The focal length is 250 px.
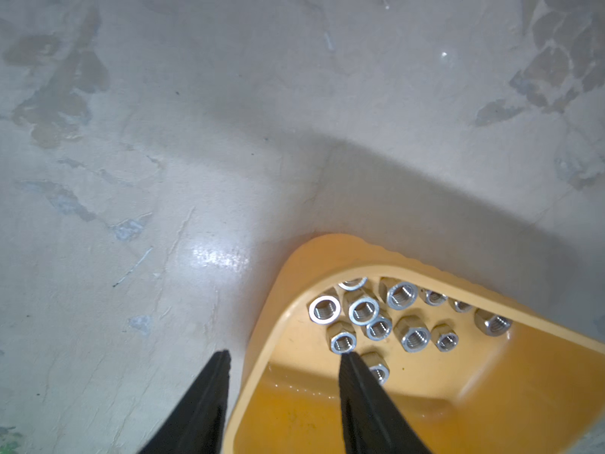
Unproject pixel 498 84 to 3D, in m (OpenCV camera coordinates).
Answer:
(0.120, -0.082, 0.162)

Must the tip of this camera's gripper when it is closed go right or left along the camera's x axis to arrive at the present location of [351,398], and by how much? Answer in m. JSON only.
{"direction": "right", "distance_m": 0.022}

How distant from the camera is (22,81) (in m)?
0.119

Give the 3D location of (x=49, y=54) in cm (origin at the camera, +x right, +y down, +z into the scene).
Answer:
(-12.7, -8.1, 11.8)

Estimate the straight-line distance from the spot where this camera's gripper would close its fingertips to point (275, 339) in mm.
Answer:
25

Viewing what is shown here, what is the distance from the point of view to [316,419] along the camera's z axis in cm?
22.7

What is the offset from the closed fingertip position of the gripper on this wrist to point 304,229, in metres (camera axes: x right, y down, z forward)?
(0.006, -0.046, 0.077)

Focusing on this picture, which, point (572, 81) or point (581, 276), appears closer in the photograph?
point (572, 81)

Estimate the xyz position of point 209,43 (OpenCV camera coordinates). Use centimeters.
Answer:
(-4.9, -9.0, 12.8)

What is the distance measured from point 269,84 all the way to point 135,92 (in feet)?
0.235

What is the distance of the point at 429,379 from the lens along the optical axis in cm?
24.5

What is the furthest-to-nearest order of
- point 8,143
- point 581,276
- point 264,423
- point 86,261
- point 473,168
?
1. point 581,276
2. point 264,423
3. point 473,168
4. point 86,261
5. point 8,143

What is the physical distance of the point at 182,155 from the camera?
14.4 cm

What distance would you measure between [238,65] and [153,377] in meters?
0.219

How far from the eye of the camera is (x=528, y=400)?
0.223m

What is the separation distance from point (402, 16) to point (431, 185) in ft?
0.316

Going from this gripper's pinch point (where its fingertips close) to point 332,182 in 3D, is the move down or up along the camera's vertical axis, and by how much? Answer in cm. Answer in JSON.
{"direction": "up", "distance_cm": 7.5}

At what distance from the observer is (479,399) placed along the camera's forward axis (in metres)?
0.254

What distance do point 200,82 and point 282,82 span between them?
4.5 cm

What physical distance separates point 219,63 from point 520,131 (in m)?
0.195

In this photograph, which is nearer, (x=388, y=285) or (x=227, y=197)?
(x=227, y=197)

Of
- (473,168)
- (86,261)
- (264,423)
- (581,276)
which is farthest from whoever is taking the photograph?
(581,276)

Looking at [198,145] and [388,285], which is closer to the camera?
[198,145]

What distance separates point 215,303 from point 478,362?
0.243 meters

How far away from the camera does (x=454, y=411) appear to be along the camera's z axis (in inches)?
10.37

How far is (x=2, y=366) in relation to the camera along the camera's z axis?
172 mm

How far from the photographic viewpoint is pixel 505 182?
7.38 inches
